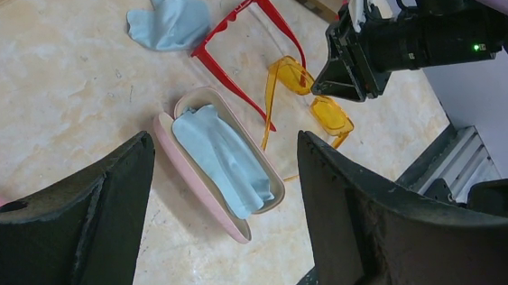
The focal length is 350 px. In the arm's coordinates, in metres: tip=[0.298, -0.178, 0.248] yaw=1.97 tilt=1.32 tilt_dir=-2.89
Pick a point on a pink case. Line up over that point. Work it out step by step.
Pink case: at (202, 185)
Spot straight below the gripper: (111, 200)
Error right in the image ≈ 0.074 m
Error up in the image ≈ 0.014 m
Image right, in the arm's axes = (cos(yaw), sin(yaw)) = (cos(1.97), sin(1.97)) = (-0.389, 0.921)
Image up, in the arm's axes = (-sin(yaw), cos(yaw)) = (-0.921, -0.389)
Move = error right × image right + error up × image up = 0.074 × (-0.389, 0.921) + 0.014 × (-0.921, -0.389) = (-0.042, 0.063) m
Goal = tip + move = (0.298, -0.178) + (-0.042, 0.063) = (0.256, -0.115) m
Distance to move = √((-0.042)² + 0.063²) = 0.076 m
Lined up before the move (within 0.02 m)? 0.076 ≥ 0.02, so no
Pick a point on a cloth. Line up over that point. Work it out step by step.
Cloth: at (214, 144)
Spot straight below the gripper: (111, 200)
Error right in the image ≈ 0.102 m
Error up in the image ≈ 0.066 m
Image right, in the arm's axes = (cos(yaw), sin(yaw)) = (cos(1.97), sin(1.97)) = (-0.389, 0.921)
Image up, in the arm's axes = (-sin(yaw), cos(yaw)) = (-0.921, -0.389)
Move = error right × image right + error up × image up = 0.102 × (-0.389, 0.921) + 0.066 × (-0.921, -0.389) = (-0.100, 0.068) m
Goal = tip + move = (0.298, -0.178) + (-0.100, 0.068) = (0.198, -0.110) m
Distance to move = √((-0.100)² + 0.068²) = 0.121 m
Lined up before the move (within 0.02 m)? 0.121 ≥ 0.02, so no
